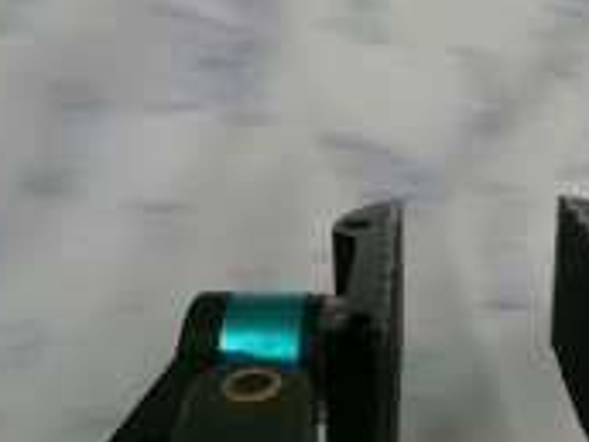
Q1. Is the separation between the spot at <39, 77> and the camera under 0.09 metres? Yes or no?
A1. No.

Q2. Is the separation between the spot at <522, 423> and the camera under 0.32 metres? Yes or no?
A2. Yes.

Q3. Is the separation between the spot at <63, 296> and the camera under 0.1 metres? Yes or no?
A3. No.

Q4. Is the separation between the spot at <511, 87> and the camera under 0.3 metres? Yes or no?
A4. Yes.

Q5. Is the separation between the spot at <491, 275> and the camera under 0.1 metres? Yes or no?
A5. No.

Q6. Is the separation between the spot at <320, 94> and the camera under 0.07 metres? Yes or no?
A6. No.

